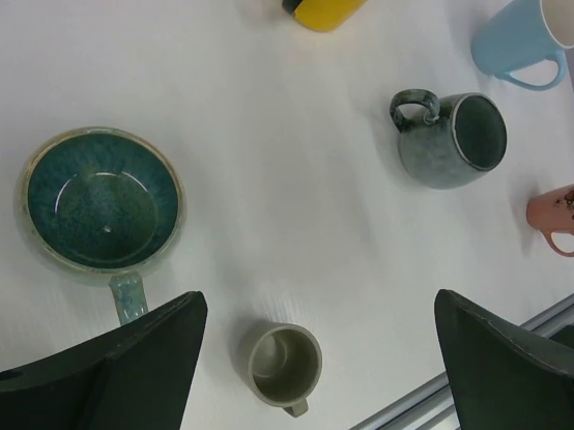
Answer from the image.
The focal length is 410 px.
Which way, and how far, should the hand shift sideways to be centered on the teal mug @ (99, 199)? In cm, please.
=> left: 16.9 cm
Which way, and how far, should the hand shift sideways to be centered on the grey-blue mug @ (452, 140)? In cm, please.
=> right: 12.8 cm
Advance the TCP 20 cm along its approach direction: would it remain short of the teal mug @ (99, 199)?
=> no
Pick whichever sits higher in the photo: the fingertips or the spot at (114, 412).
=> the fingertips
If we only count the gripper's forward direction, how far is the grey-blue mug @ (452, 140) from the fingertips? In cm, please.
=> 25.1 cm
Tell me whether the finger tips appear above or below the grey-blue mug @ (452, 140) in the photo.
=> below
